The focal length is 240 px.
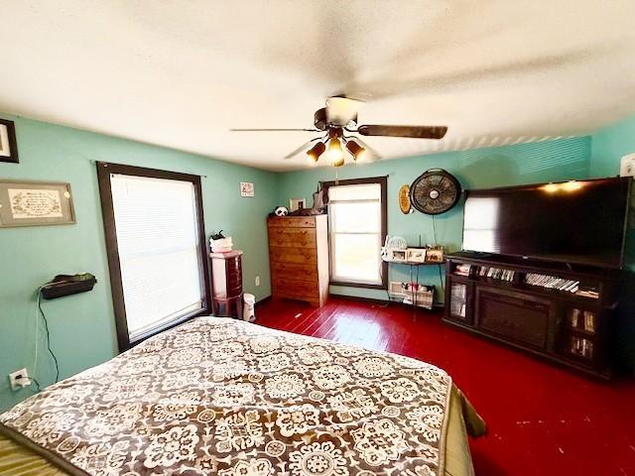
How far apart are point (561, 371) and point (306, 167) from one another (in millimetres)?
3690

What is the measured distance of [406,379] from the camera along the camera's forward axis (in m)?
1.25

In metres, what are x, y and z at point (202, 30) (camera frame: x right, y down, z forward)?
(-0.46, -0.84, 0.99)

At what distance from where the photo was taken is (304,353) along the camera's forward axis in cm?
151

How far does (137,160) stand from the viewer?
2387mm

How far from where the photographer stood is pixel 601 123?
85.6 inches

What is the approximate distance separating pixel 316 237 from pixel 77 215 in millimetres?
2505

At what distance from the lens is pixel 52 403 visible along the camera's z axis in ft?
3.76

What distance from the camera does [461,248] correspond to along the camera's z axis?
316 cm

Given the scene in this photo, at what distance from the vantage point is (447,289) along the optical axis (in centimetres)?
299

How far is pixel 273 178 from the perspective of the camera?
4.24 m

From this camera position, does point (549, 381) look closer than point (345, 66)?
No

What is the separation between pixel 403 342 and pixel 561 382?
4.15 feet

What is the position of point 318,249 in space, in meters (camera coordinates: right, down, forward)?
(0.02, 0.17, 3.65)

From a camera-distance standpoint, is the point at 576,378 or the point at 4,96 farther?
the point at 576,378

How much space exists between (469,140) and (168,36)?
2.81 m

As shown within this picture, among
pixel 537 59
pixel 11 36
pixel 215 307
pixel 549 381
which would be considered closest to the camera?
pixel 11 36

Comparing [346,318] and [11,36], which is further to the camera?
[346,318]

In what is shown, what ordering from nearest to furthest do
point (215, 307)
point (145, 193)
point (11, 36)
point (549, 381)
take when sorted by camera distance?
point (11, 36) → point (549, 381) → point (145, 193) → point (215, 307)

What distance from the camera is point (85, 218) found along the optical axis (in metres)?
2.05

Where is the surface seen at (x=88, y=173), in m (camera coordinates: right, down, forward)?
(-1.93, -0.55, 2.06)

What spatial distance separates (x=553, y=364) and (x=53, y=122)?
15.2 ft

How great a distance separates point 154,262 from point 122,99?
5.36 ft
